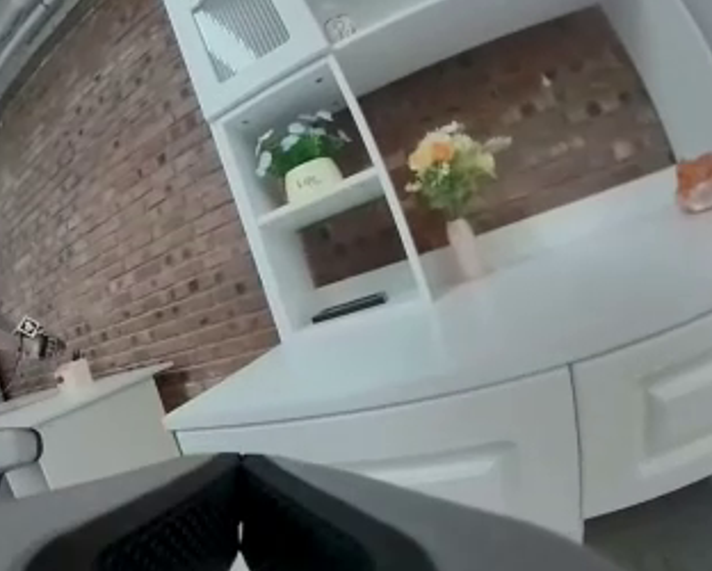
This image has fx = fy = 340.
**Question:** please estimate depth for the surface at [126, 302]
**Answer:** 1.105 m

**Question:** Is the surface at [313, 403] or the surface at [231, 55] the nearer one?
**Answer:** The surface at [313, 403]

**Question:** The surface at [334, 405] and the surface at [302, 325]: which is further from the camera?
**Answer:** The surface at [302, 325]

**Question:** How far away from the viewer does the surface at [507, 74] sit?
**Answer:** 0.828 m

